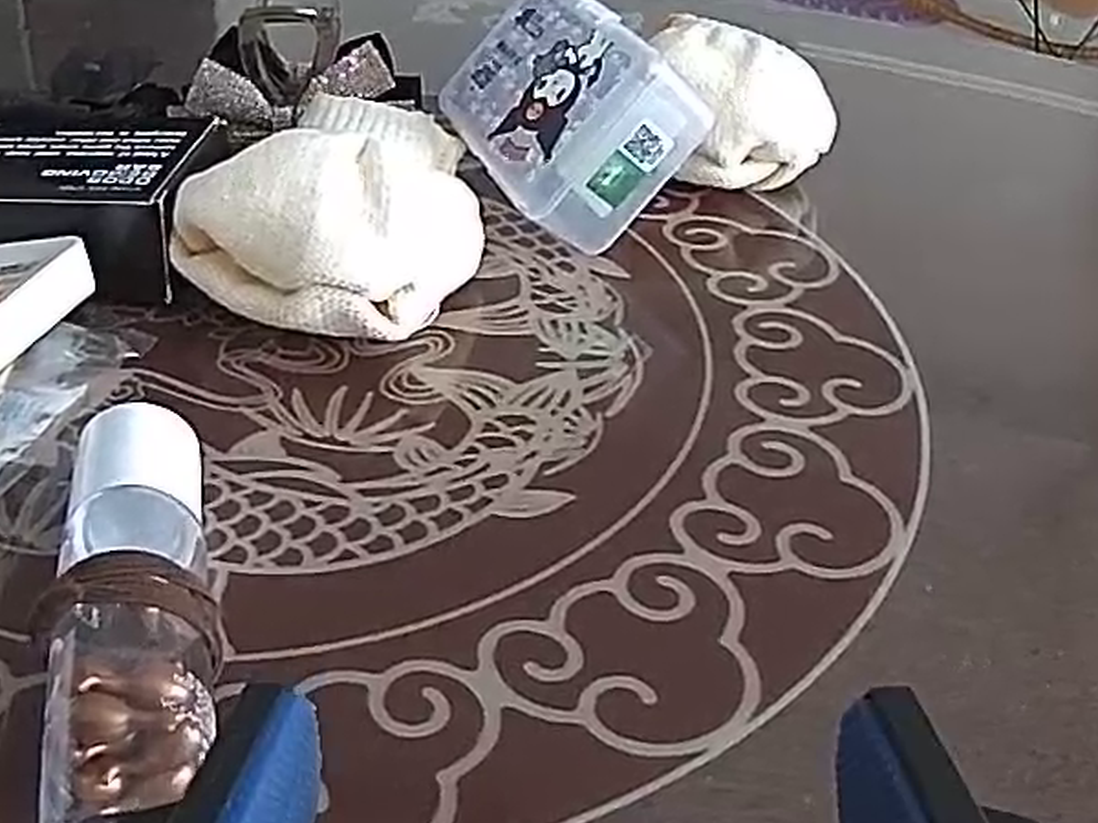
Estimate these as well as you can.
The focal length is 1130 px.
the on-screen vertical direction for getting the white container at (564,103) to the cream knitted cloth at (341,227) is down
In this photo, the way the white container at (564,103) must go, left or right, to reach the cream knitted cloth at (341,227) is left.
